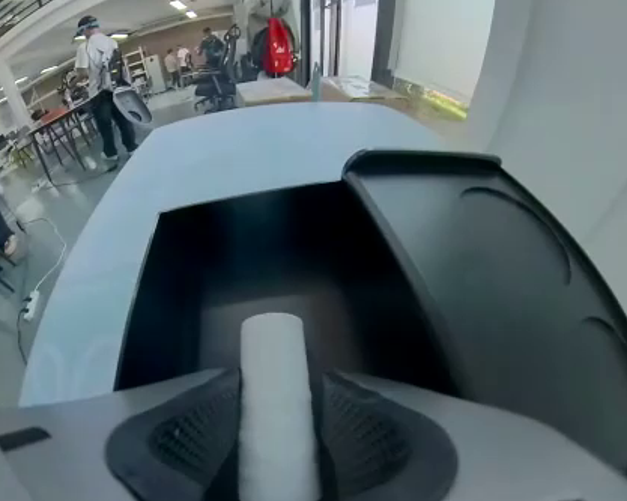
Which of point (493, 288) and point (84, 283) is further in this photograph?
point (84, 283)

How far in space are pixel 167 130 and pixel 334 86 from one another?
799 millimetres

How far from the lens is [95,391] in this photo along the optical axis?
0.094 m

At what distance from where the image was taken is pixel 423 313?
0.280 feet

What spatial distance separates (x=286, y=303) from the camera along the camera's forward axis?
0.161 meters

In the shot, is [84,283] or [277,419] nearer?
[277,419]

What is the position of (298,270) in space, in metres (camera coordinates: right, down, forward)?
(-0.012, 0.015, 0.177)

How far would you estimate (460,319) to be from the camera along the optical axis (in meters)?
0.082

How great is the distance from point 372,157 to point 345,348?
0.409ft

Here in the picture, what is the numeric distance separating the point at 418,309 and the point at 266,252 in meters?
0.117

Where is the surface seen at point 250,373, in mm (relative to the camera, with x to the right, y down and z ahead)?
(-27, 54, 88)

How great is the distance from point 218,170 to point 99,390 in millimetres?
277

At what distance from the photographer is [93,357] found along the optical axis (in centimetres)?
11.0

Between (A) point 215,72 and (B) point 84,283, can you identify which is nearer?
(B) point 84,283

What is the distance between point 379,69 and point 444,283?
1600mm

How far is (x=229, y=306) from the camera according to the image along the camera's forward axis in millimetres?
155

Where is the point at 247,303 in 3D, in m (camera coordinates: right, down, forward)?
(-0.048, 0.038, 0.158)

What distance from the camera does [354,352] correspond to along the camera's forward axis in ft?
0.462

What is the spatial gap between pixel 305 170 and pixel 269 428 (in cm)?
27.4

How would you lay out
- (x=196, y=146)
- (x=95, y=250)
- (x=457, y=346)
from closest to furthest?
1. (x=457, y=346)
2. (x=95, y=250)
3. (x=196, y=146)

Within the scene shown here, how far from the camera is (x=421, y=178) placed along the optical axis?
145 millimetres

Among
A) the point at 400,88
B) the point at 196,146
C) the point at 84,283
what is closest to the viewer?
the point at 84,283

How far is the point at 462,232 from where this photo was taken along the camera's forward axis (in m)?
0.114
